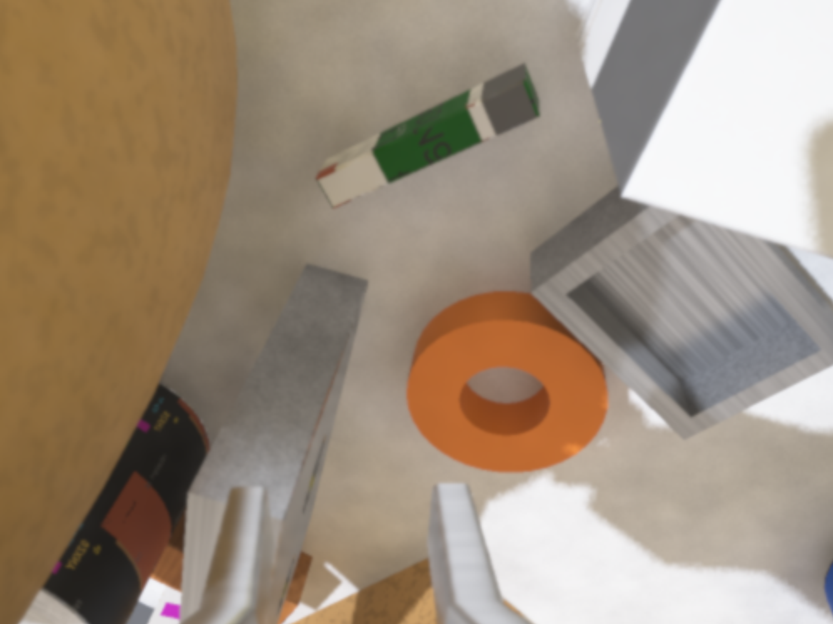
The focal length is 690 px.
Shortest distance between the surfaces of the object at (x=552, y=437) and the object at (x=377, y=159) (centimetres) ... 5.6
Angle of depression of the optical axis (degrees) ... 57
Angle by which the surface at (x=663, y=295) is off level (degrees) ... 0
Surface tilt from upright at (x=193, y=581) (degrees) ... 90
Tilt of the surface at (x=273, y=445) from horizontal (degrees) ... 90
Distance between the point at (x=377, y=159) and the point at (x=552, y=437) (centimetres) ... 12.1
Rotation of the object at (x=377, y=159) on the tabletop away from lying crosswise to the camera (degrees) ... 26
